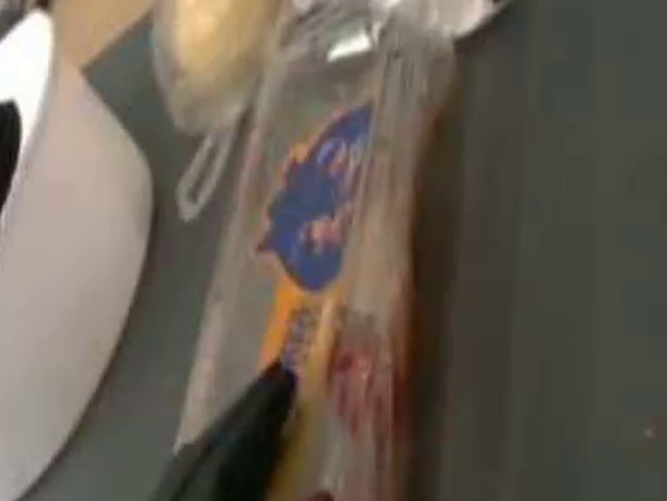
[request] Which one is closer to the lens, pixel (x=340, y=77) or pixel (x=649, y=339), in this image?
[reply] pixel (x=649, y=339)
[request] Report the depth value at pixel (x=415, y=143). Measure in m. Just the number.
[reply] 0.335
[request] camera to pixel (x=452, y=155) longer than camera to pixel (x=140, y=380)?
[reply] No.
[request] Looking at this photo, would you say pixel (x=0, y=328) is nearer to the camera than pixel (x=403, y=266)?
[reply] No.
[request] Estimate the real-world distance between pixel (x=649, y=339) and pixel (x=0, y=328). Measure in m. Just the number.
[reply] 0.305
